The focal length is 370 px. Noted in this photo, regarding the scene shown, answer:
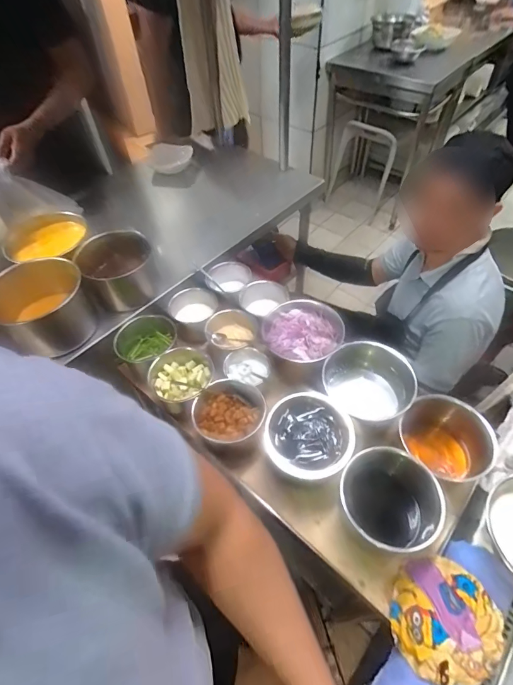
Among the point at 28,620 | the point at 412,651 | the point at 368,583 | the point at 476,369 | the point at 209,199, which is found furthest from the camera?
the point at 476,369

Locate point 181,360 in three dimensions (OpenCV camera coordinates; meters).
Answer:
(-0.167, 0.040, 0.819)

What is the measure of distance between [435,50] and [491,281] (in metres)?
1.968

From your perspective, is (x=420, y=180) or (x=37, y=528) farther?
(x=420, y=180)

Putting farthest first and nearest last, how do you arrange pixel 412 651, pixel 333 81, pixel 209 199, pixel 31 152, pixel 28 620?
pixel 333 81
pixel 209 199
pixel 31 152
pixel 412 651
pixel 28 620

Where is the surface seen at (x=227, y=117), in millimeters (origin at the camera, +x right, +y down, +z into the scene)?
(-116, -890, 1451)

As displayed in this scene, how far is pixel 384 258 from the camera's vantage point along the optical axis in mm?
1291

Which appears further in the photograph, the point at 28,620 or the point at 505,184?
the point at 505,184

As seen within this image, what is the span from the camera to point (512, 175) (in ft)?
2.694

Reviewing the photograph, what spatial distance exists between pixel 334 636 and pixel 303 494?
809mm

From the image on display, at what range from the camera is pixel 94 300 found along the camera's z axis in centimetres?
84.3

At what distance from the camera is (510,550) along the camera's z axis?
57.7cm

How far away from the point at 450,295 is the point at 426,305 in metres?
0.071

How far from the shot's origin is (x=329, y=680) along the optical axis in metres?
0.370

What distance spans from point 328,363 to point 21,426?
0.696 metres

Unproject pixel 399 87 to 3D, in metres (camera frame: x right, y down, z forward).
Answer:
(0.912, -1.622, 2.332)

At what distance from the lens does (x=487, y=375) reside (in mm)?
1480

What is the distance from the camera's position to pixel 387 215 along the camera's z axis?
8.457 feet

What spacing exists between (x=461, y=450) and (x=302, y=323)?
0.396 metres

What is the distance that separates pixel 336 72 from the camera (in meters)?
2.358

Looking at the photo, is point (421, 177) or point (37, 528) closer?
point (37, 528)

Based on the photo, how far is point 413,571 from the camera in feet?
1.965

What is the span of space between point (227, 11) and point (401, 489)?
5.720ft
